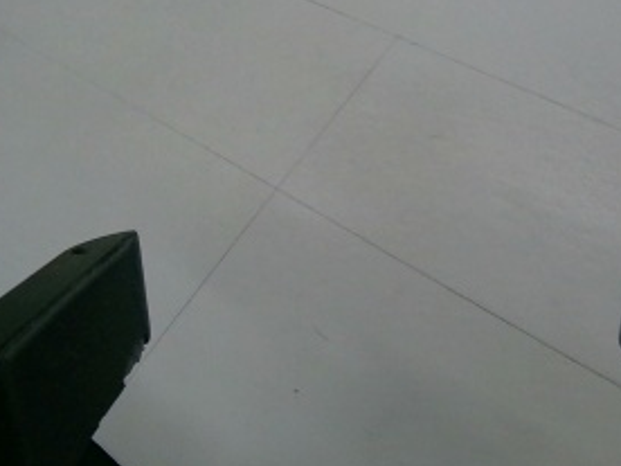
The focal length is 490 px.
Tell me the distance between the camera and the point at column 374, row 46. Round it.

approximately 22 cm

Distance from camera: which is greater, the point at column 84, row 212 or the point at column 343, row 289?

the point at column 84, row 212

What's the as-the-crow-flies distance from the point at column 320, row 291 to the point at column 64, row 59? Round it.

approximately 18 cm

